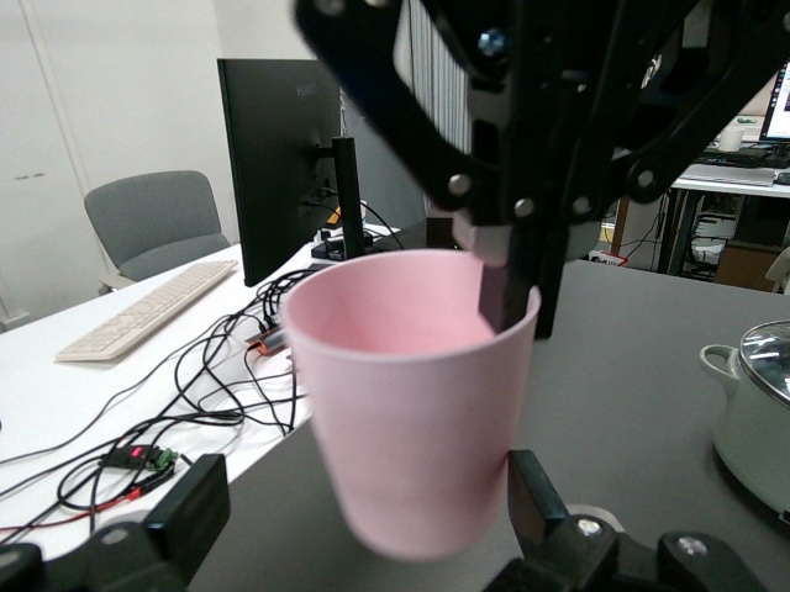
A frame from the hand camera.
A grasp on the cup @ x=414, y=421 requires a jaw opening of about 2.6in.
The length of the cup @ x=414, y=421 is about 4.1in.
The depth of the cup @ x=414, y=421 is 4.9in.
